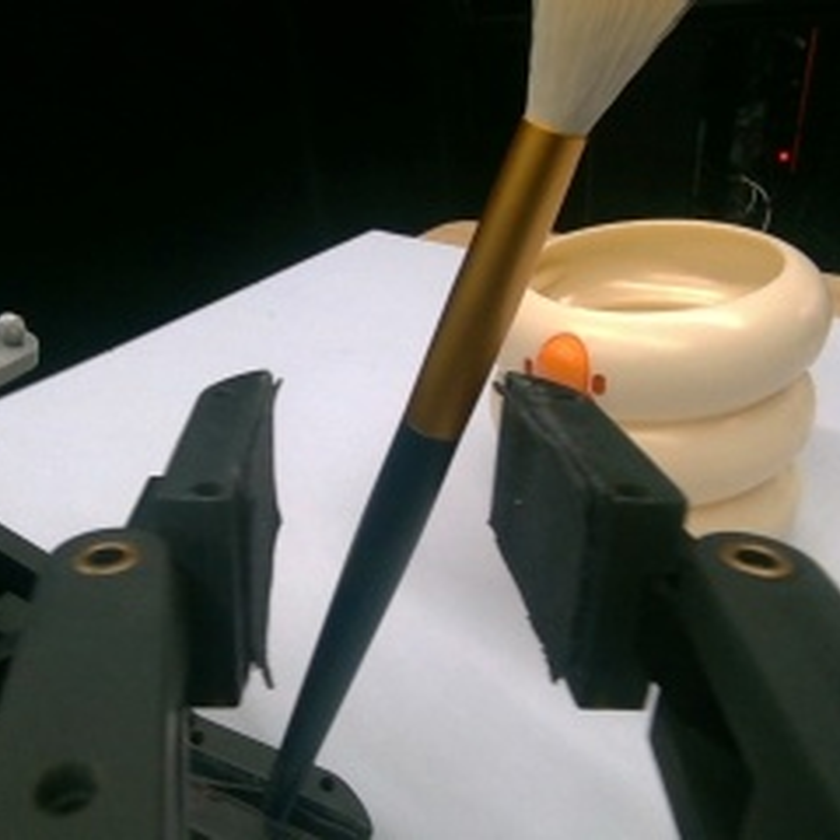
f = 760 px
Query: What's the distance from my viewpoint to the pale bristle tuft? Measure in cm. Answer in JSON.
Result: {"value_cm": 6.7}
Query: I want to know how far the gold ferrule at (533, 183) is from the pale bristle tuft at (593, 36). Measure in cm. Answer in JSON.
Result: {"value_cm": 1.3}
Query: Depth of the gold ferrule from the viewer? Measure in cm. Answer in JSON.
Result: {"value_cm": 7.4}
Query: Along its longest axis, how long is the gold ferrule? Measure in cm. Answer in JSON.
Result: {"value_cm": 3.5}
